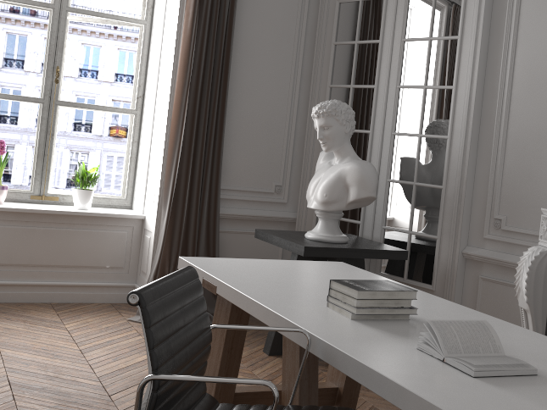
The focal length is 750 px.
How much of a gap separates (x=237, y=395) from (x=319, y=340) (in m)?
1.20

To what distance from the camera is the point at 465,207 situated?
4767mm

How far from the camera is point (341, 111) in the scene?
15.7 feet

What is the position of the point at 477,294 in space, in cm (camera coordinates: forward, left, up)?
(476, -129, -57)

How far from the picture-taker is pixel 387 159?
5.26 meters

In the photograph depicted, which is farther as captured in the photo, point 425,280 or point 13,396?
point 425,280

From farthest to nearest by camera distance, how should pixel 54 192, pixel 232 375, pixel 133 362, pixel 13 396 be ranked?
pixel 54 192
pixel 133 362
pixel 13 396
pixel 232 375

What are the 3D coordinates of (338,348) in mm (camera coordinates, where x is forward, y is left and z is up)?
(2217, -191, -417)

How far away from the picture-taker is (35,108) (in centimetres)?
853

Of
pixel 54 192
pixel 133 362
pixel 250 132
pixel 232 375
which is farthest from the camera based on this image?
pixel 54 192

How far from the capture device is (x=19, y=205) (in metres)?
5.65

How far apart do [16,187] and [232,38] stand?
13.3 feet

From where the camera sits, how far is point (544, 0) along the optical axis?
4.43 m

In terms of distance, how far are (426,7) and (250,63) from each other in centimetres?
145

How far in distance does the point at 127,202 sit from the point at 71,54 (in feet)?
10.5

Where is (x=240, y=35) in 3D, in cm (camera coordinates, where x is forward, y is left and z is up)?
(569, 26, 131)

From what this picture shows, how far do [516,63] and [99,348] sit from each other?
309 cm

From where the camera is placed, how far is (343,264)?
390 cm

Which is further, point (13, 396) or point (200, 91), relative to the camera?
point (200, 91)

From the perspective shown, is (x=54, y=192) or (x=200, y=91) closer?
(x=200, y=91)

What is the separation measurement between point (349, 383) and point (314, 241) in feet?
4.39

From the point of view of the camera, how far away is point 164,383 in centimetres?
193

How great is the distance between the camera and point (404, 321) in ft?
8.77
